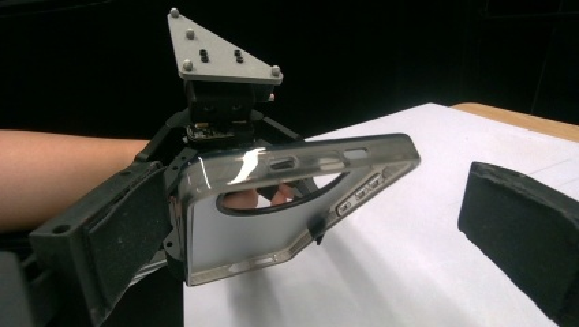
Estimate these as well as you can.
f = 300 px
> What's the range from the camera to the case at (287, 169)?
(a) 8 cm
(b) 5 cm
(a)
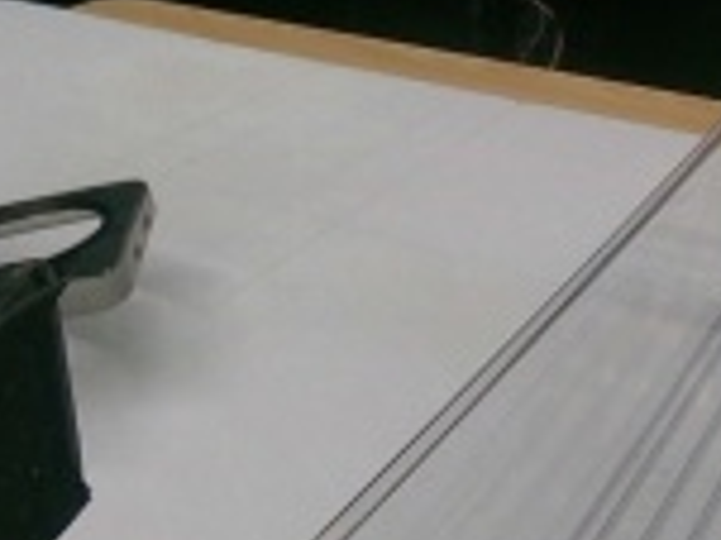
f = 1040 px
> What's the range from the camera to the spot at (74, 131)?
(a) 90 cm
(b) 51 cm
(b)
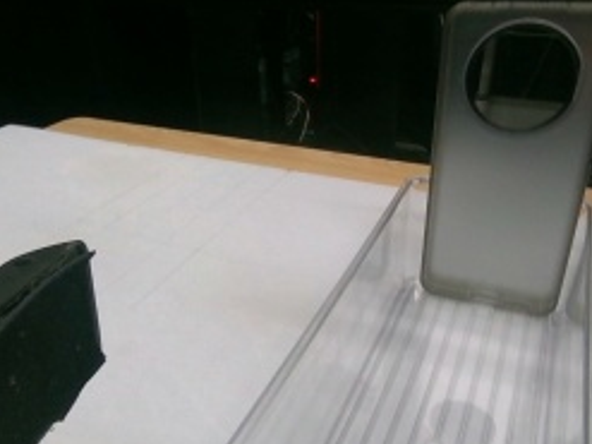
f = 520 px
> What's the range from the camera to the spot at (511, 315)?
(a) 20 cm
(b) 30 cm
(b)
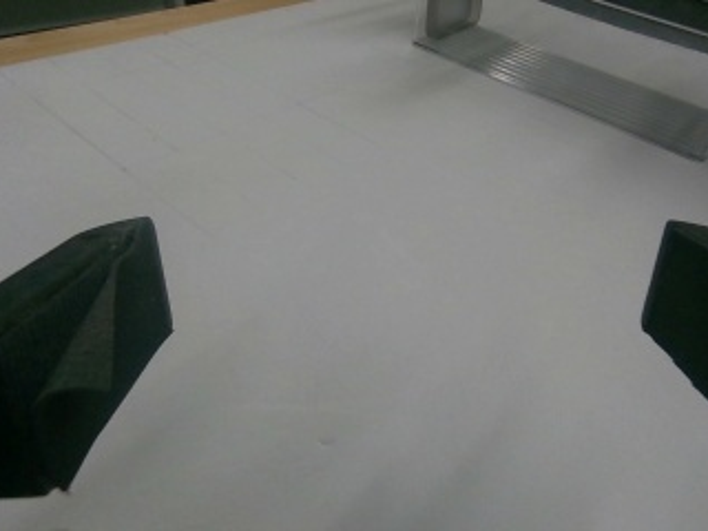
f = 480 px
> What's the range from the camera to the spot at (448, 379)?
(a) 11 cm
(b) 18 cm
(b)
